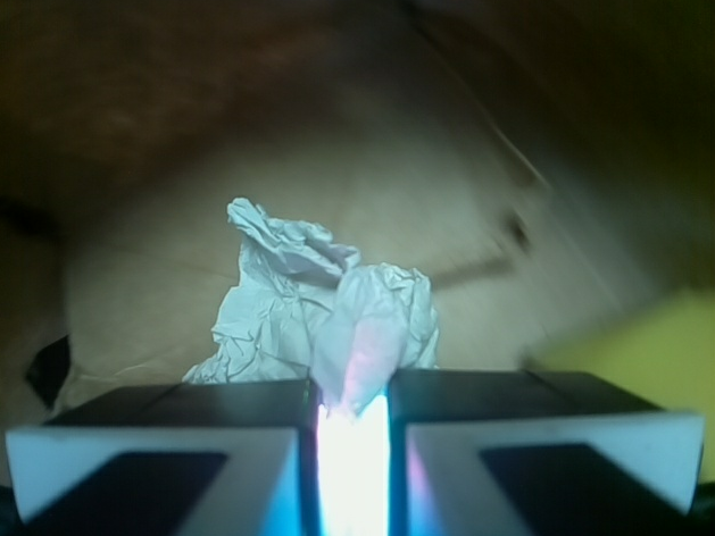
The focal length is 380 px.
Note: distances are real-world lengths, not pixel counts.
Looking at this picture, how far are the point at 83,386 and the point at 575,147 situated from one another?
0.173 meters

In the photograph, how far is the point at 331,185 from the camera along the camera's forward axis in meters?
0.120

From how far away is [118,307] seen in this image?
11.7 cm

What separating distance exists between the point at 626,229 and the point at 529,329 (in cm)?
4.2

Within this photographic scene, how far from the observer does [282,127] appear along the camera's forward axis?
125mm

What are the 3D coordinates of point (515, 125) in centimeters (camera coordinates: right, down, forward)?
(5.0, -4.5, 11.8)

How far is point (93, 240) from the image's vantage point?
123 mm

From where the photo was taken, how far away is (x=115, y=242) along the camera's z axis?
12.3 cm

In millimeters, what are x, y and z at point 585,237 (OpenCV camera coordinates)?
(66, -9, 109)

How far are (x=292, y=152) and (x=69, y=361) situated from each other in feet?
0.336

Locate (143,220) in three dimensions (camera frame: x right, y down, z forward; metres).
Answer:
(-0.073, -0.016, 0.123)

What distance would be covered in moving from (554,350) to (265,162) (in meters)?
0.105

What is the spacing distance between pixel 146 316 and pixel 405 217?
0.088 metres

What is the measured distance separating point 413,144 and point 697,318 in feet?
0.321

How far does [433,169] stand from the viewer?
11.9 cm

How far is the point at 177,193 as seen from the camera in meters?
0.124

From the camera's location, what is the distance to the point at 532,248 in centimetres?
11.0

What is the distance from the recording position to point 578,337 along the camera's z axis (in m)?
0.104
